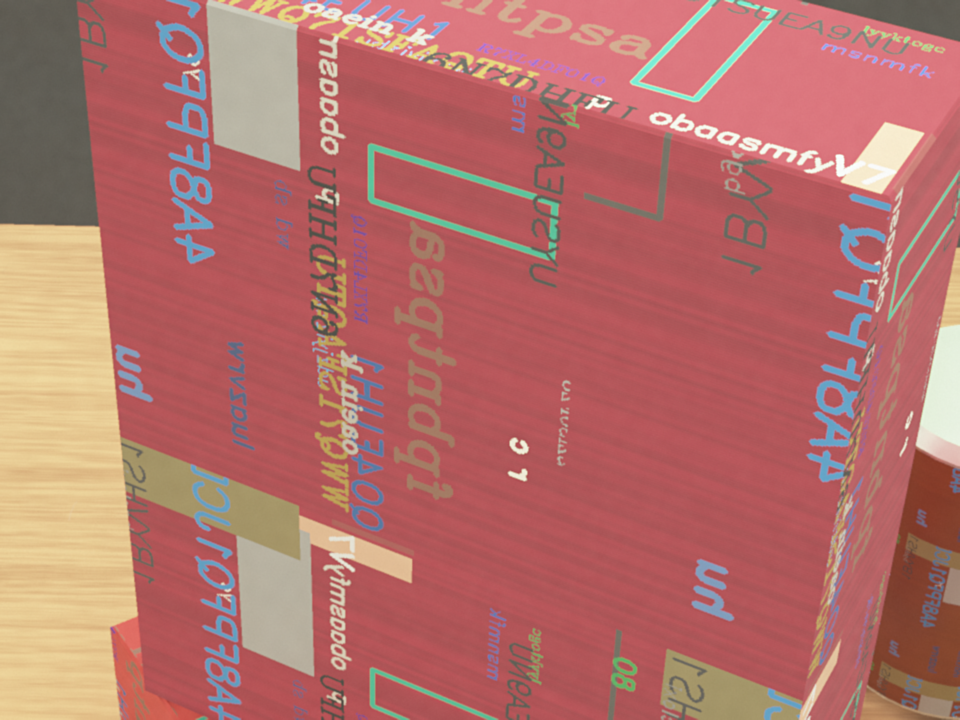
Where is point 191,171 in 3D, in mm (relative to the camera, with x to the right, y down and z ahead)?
(-60, -39, 424)

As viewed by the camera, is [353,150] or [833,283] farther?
[353,150]

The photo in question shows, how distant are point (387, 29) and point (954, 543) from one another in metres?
0.301

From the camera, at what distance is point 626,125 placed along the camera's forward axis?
1.200 feet

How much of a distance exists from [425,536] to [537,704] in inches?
1.87

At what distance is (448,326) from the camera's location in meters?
0.413

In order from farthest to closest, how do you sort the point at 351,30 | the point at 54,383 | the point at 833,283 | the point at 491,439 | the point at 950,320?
the point at 950,320
the point at 54,383
the point at 491,439
the point at 351,30
the point at 833,283

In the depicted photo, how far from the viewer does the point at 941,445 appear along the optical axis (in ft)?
1.981

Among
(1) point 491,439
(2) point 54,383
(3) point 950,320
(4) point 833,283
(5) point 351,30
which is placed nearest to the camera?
(4) point 833,283

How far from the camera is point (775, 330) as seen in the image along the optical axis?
1.227 feet

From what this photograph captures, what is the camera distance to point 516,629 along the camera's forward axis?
0.452 metres

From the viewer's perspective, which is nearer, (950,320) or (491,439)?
(491,439)

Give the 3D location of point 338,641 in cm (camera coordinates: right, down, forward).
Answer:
(-3.3, 6.6, 48.4)

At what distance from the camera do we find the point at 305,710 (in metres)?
0.505

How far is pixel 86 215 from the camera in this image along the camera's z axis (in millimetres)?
1066

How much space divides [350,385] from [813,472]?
0.340ft

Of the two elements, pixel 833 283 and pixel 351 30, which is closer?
pixel 833 283

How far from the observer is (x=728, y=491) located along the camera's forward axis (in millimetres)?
400

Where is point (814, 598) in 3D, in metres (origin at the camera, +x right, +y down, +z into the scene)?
(0.066, 0.047, 0.404)

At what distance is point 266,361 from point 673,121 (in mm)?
120

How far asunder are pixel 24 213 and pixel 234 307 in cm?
65.5

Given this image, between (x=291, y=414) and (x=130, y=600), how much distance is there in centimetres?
26.8

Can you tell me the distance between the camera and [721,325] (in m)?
0.379
